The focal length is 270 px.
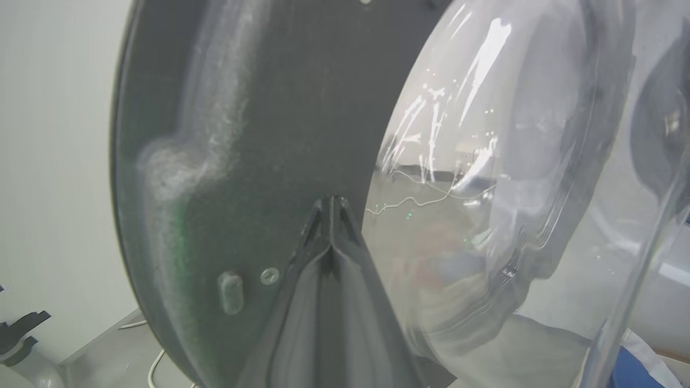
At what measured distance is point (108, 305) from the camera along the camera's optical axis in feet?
2.010

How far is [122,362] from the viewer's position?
2.126 ft

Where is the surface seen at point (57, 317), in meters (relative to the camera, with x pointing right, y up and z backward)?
(-0.614, -0.282, -0.534)

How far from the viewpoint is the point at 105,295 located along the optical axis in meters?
0.601

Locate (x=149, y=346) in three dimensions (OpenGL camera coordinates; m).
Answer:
(-0.522, -0.433, -0.691)

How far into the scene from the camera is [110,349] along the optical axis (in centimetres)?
68.1

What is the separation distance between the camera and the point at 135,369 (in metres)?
0.630

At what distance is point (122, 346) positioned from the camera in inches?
27.31

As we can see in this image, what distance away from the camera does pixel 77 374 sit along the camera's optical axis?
0.615 metres

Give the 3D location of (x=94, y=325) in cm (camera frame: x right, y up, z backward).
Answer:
(-59.0, -33.0, -60.0)

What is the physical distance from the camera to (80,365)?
0.634 meters

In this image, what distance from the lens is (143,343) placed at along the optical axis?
704mm
